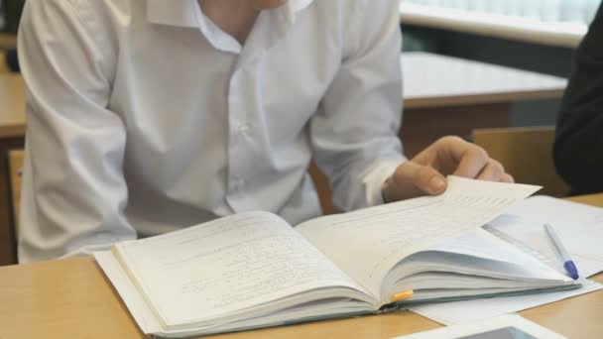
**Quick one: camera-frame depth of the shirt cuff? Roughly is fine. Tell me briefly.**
Depth: 150 centimeters.

